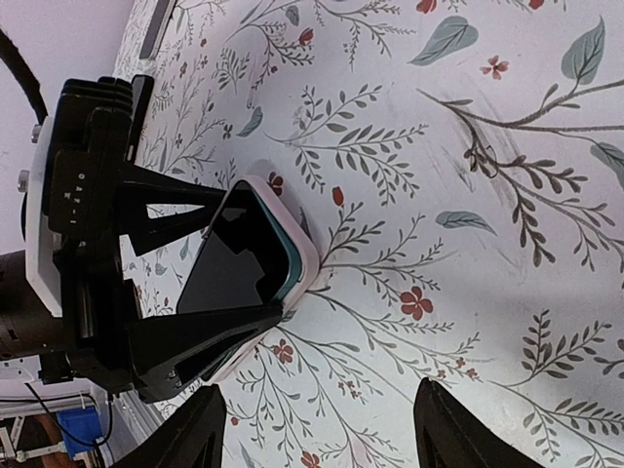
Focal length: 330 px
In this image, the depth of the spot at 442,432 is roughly 7.1 centimetres.
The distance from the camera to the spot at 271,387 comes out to 19.0 centimetres.
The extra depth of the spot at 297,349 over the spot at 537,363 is 7.9 centimetres.
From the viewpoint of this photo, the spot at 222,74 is 23.5 centimetres away.
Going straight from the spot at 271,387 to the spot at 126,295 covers 10.3 centimetres.
